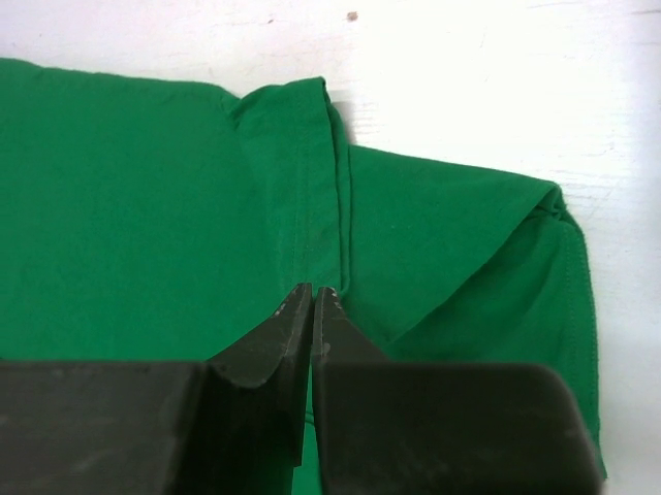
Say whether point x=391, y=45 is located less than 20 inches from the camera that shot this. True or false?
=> True
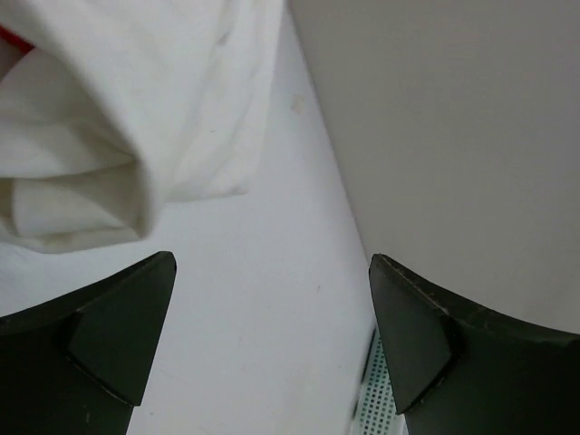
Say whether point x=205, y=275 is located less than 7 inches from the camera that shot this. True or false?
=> False
